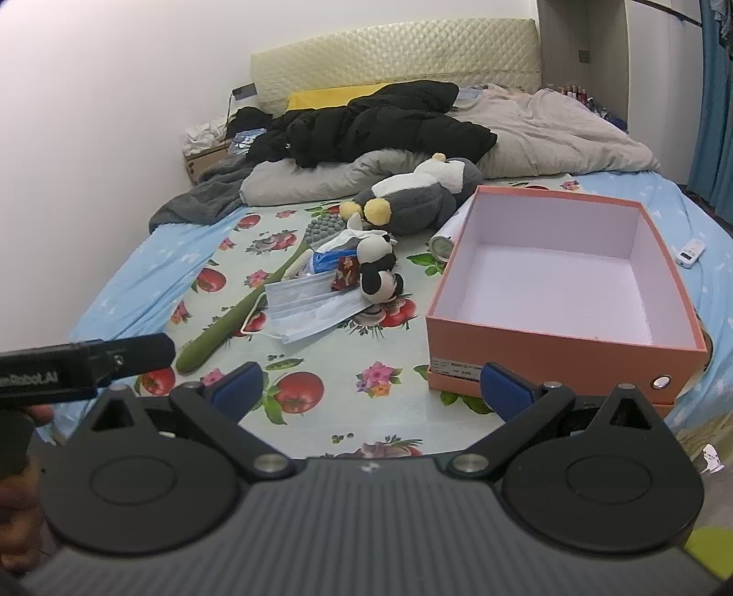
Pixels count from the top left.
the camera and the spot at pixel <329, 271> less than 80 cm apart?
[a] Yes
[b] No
[a]
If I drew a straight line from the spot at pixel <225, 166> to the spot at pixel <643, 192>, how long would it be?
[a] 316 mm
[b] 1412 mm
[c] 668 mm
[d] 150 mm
[b]
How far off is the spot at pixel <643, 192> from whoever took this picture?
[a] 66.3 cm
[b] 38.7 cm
[a]
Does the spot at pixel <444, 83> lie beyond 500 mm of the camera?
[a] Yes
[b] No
[a]
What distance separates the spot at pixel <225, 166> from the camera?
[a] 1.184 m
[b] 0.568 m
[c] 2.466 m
[a]
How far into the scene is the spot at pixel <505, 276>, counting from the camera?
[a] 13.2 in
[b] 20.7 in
[b]
